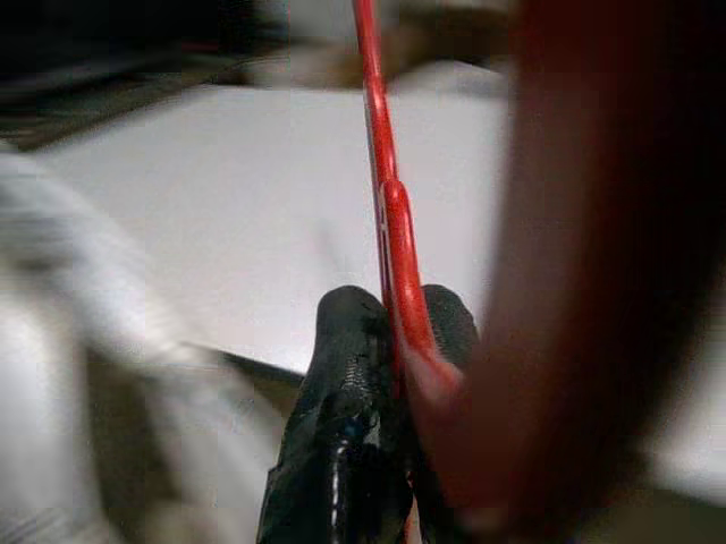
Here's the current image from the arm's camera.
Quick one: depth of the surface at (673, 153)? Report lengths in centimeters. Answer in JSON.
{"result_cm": 4.5}

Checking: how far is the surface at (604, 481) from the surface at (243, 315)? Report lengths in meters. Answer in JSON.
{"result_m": 0.272}

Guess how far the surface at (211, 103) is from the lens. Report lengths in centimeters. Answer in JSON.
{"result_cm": 84.0}

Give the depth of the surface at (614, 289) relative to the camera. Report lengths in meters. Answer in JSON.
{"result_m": 0.046}

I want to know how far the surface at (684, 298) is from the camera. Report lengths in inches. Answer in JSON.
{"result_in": 1.8}

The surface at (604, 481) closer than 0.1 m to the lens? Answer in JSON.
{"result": true}

